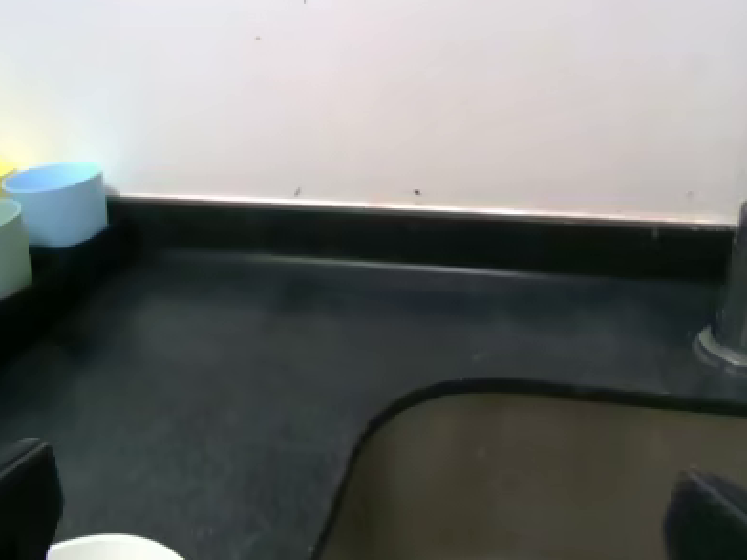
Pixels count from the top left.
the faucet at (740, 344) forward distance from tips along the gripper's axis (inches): 10.1
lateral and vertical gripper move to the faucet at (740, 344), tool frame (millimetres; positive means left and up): (-232, -151)
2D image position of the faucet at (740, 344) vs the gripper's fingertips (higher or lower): higher
